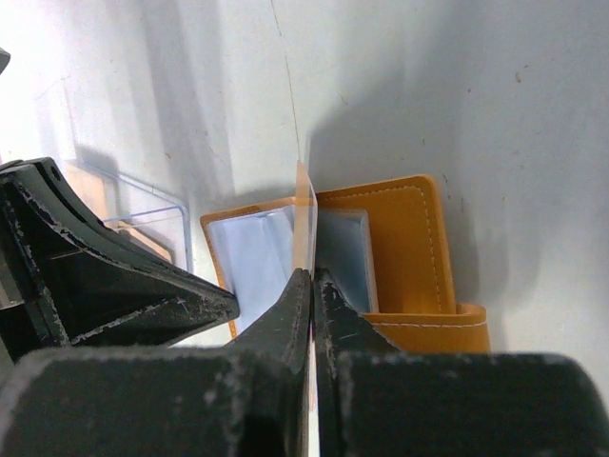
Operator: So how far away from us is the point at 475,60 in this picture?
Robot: ~119 mm.
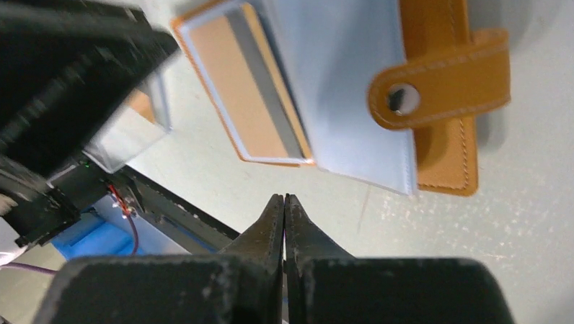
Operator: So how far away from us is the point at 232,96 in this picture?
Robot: ~188 mm.
